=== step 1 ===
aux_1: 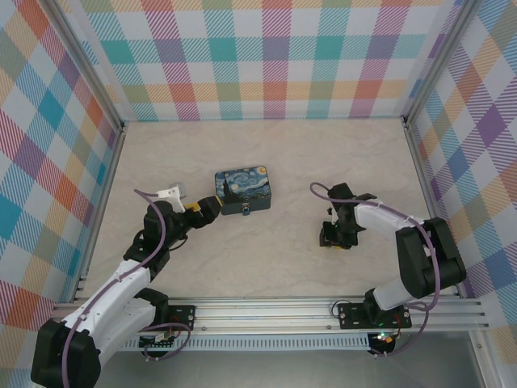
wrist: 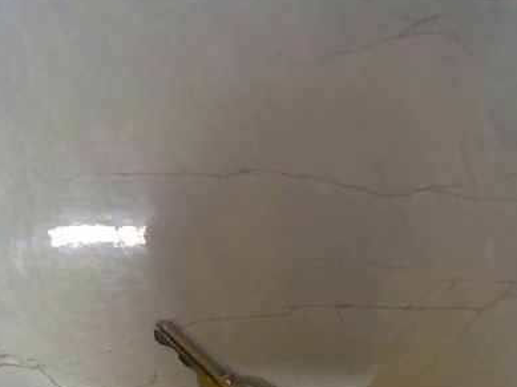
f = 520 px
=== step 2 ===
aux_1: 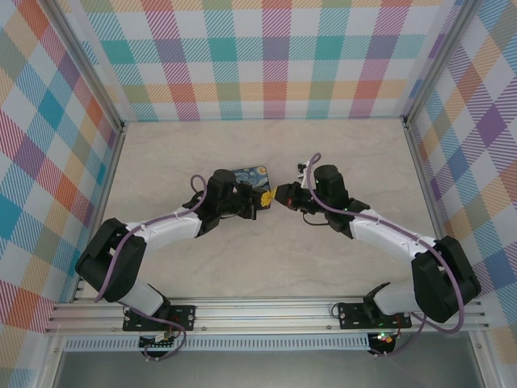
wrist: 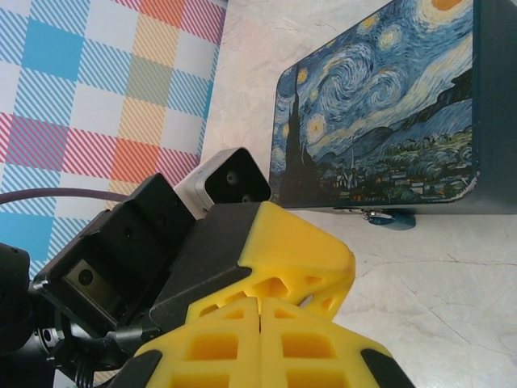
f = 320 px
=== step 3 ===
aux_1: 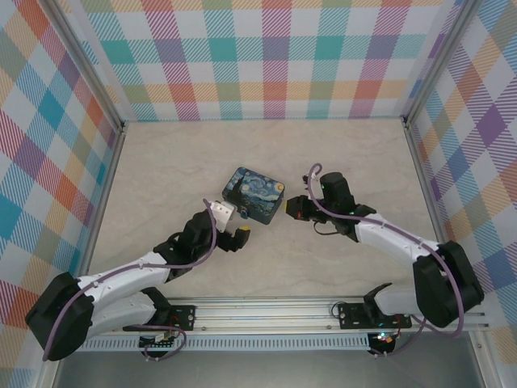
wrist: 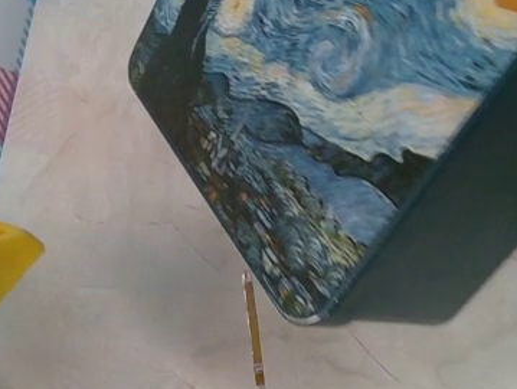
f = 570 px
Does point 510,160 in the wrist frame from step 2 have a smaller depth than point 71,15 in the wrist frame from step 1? Nope.
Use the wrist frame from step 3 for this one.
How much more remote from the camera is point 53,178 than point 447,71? 36.5 centimeters.
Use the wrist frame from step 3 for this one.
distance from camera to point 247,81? 20.2 centimeters.
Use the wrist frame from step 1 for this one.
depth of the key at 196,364 8.9 centimeters.
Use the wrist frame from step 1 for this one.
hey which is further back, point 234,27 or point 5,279 Point 5,279.
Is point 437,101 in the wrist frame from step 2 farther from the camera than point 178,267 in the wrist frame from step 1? Yep.
